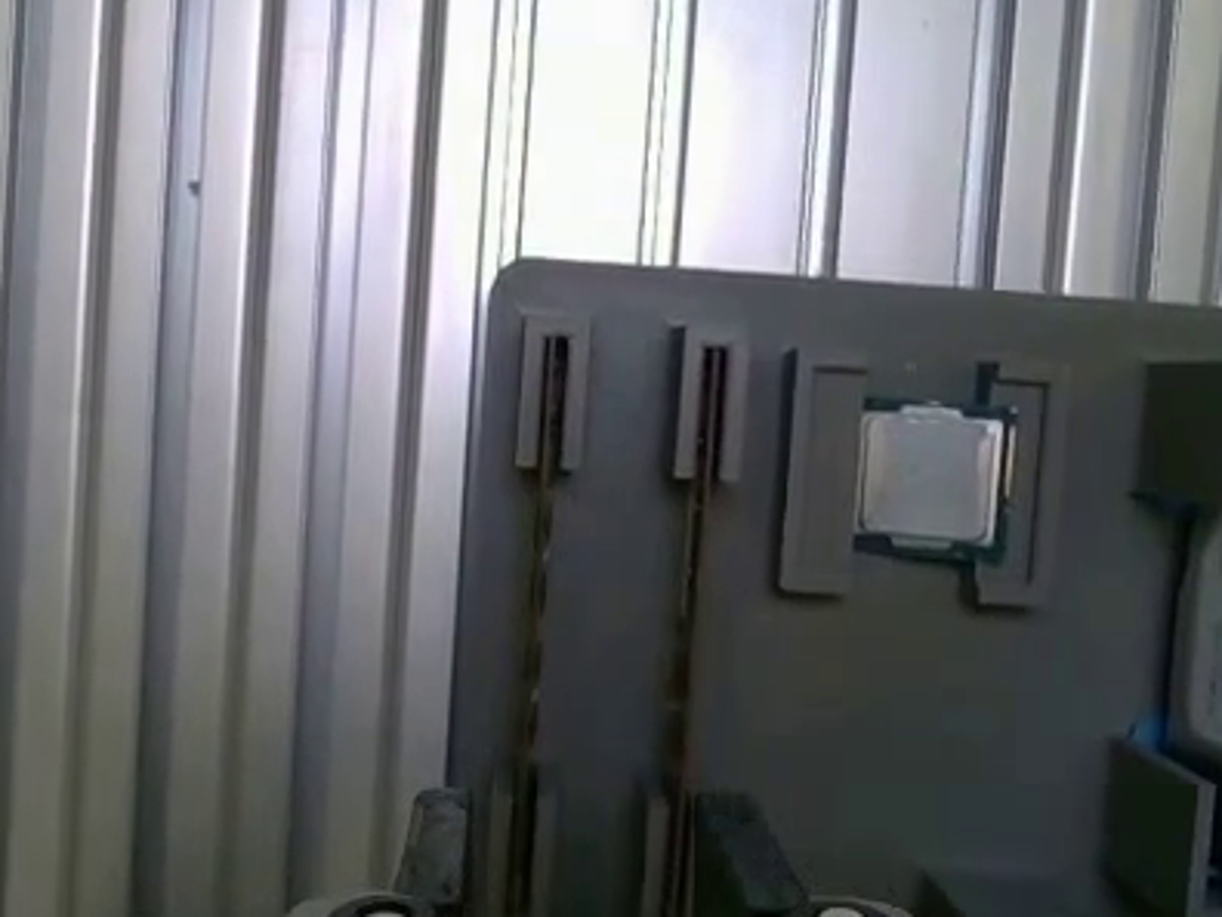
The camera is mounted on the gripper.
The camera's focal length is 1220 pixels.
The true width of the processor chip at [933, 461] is 0.033 m.
